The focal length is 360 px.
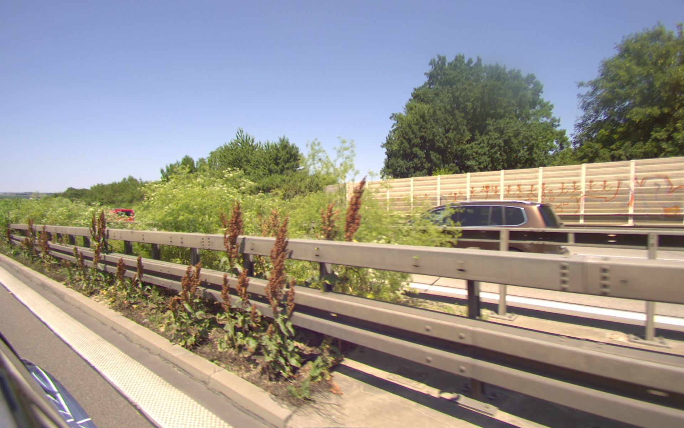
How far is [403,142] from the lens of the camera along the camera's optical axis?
38.9 meters

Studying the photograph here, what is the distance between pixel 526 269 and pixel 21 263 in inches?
510

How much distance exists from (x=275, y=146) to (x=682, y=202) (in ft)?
141

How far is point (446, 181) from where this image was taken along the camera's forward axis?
921 inches

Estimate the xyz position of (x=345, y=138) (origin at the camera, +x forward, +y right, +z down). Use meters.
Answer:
(4.12, 0.10, -0.83)

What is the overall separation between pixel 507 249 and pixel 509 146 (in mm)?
45039

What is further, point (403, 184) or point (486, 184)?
point (403, 184)

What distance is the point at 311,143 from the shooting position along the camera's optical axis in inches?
159

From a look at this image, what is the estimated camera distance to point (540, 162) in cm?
3911

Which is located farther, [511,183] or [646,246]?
[511,183]

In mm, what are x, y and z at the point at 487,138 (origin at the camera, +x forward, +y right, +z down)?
(38821, 16527, -7881)

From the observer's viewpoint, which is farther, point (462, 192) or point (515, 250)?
point (462, 192)

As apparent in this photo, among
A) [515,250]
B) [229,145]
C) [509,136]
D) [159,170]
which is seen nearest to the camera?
[515,250]

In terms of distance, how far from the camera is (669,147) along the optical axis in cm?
1888

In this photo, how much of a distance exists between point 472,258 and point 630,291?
2.54 ft

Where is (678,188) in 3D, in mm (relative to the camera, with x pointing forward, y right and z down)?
(16260, 15630, -1083)

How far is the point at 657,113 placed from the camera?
20310 millimetres

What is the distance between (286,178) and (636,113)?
3407cm

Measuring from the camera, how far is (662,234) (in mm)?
3559

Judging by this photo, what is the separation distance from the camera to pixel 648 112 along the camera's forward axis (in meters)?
20.6

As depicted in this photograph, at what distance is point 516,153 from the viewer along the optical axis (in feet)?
137

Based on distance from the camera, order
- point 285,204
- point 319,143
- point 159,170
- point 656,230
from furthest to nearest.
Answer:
point 159,170 > point 285,204 > point 319,143 > point 656,230

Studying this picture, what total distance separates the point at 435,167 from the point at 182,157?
4629 centimetres
